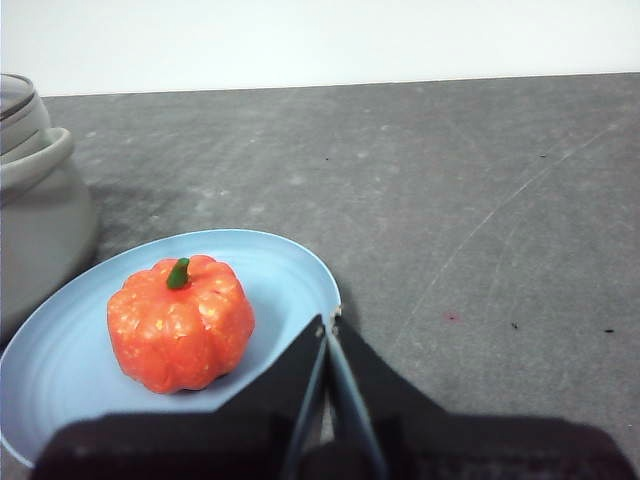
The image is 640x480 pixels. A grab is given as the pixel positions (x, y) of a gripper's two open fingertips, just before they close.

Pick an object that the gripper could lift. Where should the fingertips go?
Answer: [[96, 349], [254, 286]]

